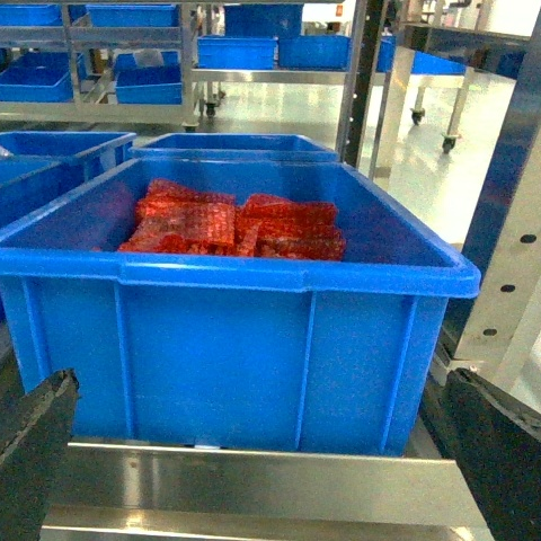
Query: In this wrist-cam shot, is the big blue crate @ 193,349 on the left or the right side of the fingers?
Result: left
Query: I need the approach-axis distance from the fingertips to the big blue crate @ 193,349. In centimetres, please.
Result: 18.1 cm
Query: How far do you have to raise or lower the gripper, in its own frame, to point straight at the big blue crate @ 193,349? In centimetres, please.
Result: down by 13.8 cm
